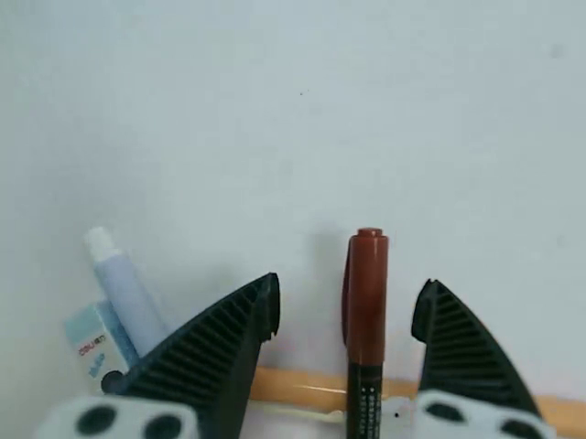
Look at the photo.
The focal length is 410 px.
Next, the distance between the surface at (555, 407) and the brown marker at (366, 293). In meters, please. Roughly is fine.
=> 0.08 meters
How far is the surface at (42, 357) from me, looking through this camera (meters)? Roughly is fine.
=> 0.17 meters
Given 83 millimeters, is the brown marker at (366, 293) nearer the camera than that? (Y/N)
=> N
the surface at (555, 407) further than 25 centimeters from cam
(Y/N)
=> N
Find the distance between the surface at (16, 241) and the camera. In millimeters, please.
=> 178 millimeters
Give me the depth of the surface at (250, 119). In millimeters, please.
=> 170 millimeters
